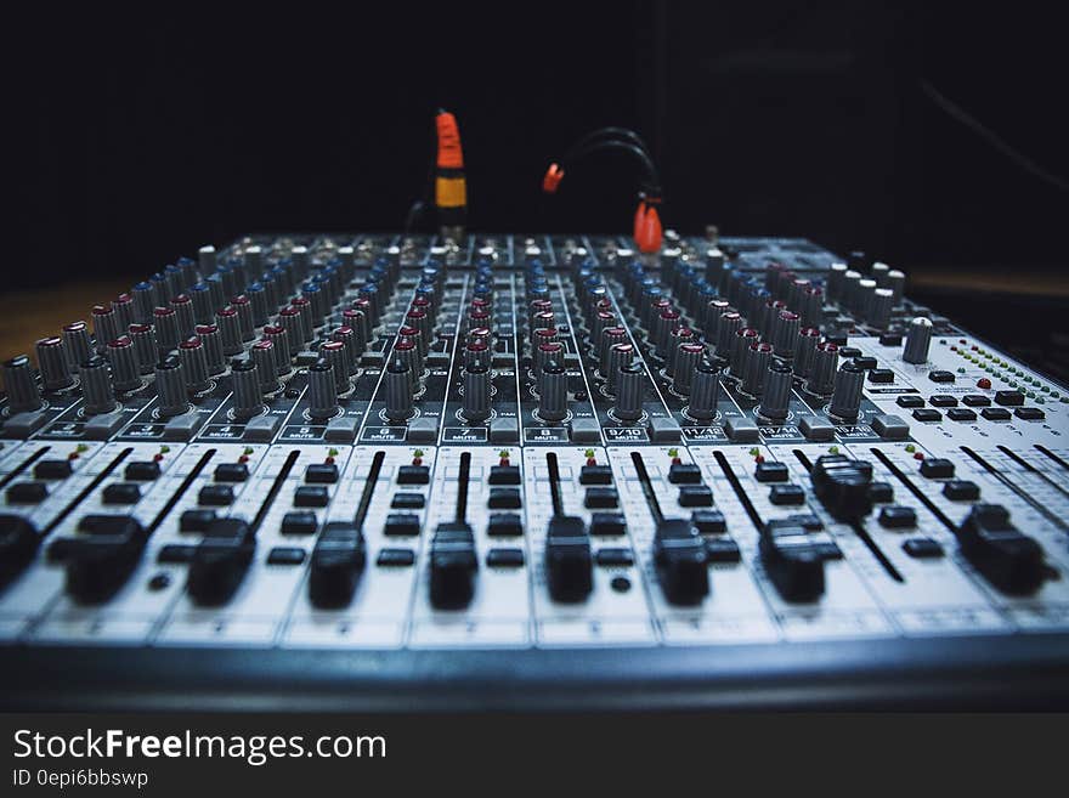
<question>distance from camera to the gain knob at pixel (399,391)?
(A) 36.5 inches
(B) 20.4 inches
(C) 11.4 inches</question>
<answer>(C)</answer>
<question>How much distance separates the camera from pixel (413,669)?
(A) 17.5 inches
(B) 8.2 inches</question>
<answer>(B)</answer>
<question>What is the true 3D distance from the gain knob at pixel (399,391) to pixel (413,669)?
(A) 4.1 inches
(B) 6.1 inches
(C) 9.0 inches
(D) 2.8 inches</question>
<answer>(A)</answer>
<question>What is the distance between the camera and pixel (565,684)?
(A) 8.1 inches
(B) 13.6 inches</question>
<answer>(A)</answer>
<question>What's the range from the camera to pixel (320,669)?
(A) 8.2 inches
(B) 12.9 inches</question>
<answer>(A)</answer>
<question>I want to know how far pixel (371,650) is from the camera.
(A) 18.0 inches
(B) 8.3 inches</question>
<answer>(B)</answer>
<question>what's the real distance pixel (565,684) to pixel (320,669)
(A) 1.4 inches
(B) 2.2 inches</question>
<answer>(B)</answer>
